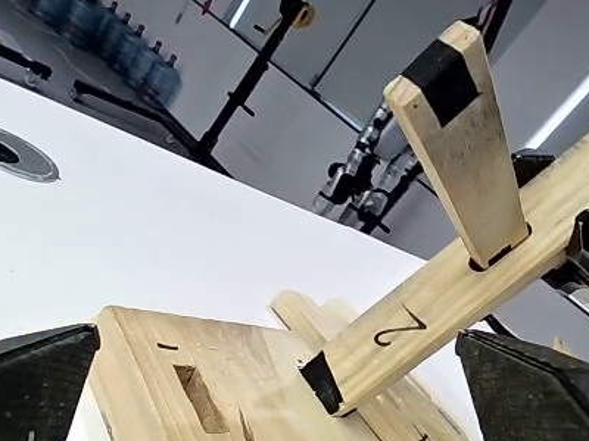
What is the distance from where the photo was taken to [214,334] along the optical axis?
223 mm

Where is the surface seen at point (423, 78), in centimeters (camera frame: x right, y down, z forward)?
(4.7, -5.1, 17.9)

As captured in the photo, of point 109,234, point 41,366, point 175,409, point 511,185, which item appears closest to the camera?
point 41,366

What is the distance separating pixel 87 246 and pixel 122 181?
127 mm

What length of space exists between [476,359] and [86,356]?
81mm

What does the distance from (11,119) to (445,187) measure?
316 millimetres

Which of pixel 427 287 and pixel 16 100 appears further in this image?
pixel 16 100

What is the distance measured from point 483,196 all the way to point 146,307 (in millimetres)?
189

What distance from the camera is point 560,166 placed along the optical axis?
24.8cm

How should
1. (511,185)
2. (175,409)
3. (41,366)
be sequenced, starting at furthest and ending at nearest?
1. (511,185)
2. (175,409)
3. (41,366)

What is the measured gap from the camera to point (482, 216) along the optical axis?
8.70 inches

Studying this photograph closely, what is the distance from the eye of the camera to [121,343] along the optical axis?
0.178 meters

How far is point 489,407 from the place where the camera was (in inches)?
3.23

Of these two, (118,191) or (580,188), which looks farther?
(118,191)

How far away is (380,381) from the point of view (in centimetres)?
23.7

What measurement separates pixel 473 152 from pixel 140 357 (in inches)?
6.48

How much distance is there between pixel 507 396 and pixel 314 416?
16.6 centimetres

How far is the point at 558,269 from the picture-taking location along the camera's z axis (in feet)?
0.813

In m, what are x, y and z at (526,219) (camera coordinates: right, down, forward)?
(0.123, 0.001, 0.243)

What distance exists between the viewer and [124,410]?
162mm

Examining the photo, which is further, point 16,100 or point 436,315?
point 16,100

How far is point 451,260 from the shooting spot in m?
0.253

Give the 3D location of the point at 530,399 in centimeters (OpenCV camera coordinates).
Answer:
(3.8, 2.9, 6.9)
